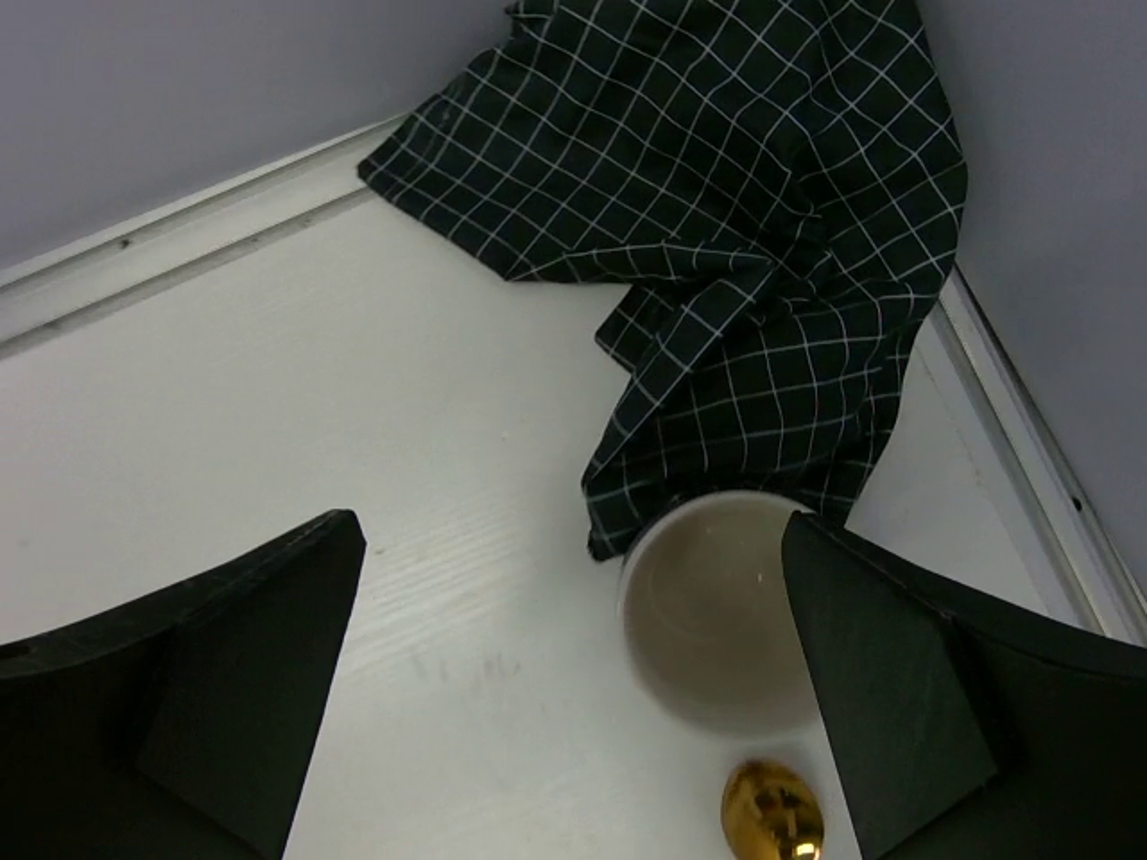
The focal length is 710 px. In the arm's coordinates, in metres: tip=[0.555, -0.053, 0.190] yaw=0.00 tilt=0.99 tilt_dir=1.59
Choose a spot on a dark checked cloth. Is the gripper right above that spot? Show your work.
Dark checked cloth: at (750, 162)
Where the gripper would land: (586, 523)
Gap right in the image ≈ 0.075 m
Gap up in the image ≈ 0.159 m
Image right, in the arm's axes = (cos(yaw), sin(yaw)) = (cos(0.00), sin(0.00)) = (1.000, 0.000)
Image up, in the arm's axes = (-sin(yaw), cos(yaw)) = (0.000, 1.000)
Move = gap right * image right + gap up * image up = 0.075 * (1.000, 0.000) + 0.159 * (0.000, 1.000) = (0.075, 0.159) m
New position = tip + move = (0.555, -0.053) + (0.075, 0.159) = (0.630, 0.106) m
Distance to move = sqrt(0.075^2 + 0.159^2) = 0.176 m
Lined up (within 0.02 m)? 0.176 >= 0.02, so no
